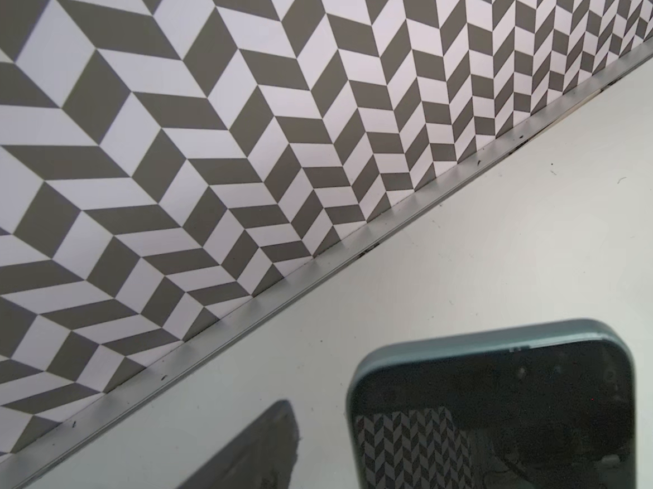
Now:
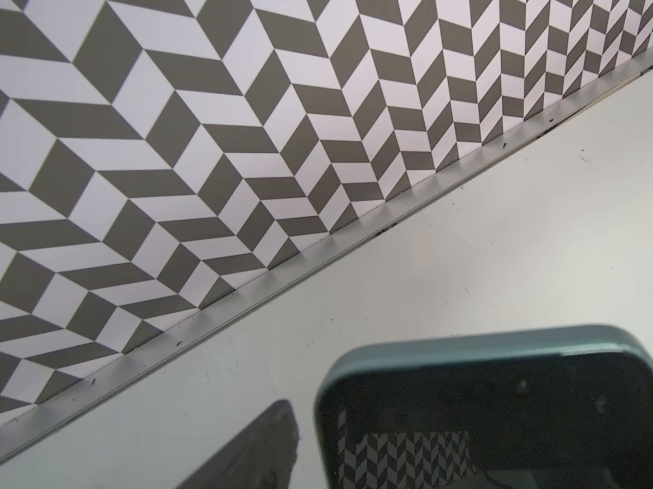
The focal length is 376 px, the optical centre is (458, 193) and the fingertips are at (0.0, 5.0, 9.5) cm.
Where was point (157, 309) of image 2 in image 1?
[140, 344]
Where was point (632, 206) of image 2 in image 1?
[599, 213]
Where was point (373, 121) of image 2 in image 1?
[353, 146]
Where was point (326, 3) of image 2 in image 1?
[307, 41]
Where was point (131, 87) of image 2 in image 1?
[119, 128]
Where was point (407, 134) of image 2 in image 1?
[385, 157]
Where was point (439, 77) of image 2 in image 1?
[415, 102]
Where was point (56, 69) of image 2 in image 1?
[46, 115]
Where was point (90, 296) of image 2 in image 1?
[72, 336]
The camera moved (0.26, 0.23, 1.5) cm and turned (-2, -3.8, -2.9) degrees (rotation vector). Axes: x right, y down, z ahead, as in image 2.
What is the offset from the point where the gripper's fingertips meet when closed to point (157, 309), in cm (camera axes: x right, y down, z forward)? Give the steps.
Match in image 1: (140, 344)
Lens distortion: small
Without the rotation = (140, 344) rotated by (2, 3.8, 2.9) degrees = (178, 307)
Shift in x = 178 - 157 = 21 px
Pixels from centre = 178 - 458 = -280 px
Depth = (focal length * move right - pixels from centre * move ahead) / shift = (376 * 0.26 - (-280) * 1.5) / 21 = (97.76 - (-420)) / 21 = 517.76 / 21 = 24.7 cm
Right of the camera ~ -20.0 cm
Down from the camera ~ 7.1 cm
Offset = (right, down, depth) - fingertips = (-20.0, 7.1, 24.7) - (0.0, 5.0, 9.5) = (-20.0, 2.1, 15.2) cm
Would the fingertips close on that exact spot? no
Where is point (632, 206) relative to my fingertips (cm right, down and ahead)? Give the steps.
Match in image 1: (599, 213)
Lens distortion: small
Without the rotation = (599, 213) rotated by (2, 3.8, 2.9) degrees = (627, 208)
Shift in x = 627 - 632 = -5 px, too small to triangulate
Depth ~ 28.3 cm
Right of the camera ~ 13.0 cm
Down from the camera ~ 0.8 cm
Offset = (right, down, depth) - fingertips = (13.0, 0.8, 28.3) - (0.0, 5.0, 9.5) = (13.0, -4.2, 18.8) cm
Would the fingertips close on that exact spot? no
